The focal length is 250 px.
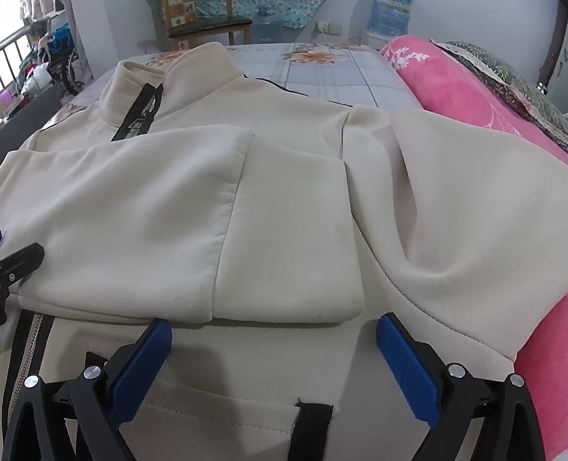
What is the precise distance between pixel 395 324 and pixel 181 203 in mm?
118

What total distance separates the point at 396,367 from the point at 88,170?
0.235m

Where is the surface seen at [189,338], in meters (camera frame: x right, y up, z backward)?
(-0.042, -0.048, -0.101)

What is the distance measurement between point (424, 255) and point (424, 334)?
3.7 centimetres

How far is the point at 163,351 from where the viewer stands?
89mm

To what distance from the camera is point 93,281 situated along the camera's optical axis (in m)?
0.097

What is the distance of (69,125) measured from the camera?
0.213m

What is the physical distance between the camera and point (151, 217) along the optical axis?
121mm

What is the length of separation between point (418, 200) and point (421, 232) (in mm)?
22

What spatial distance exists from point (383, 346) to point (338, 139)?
14.4 cm

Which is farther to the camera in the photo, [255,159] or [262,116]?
[262,116]

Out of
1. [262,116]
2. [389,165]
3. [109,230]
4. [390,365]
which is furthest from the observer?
[262,116]

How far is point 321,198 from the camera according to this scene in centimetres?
12.9

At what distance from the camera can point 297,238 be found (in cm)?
11.4

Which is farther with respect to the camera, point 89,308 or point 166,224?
point 166,224

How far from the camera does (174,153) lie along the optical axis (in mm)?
148

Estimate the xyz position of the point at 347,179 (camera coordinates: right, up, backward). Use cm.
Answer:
(3.7, 3.0, -14.4)

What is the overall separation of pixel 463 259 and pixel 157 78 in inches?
11.99

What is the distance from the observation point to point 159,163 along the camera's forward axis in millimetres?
145

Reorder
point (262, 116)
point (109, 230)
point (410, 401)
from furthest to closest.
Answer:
point (262, 116), point (109, 230), point (410, 401)

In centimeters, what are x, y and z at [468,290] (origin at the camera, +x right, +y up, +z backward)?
(9.0, -2.7, -9.7)

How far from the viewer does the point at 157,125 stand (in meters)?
0.199
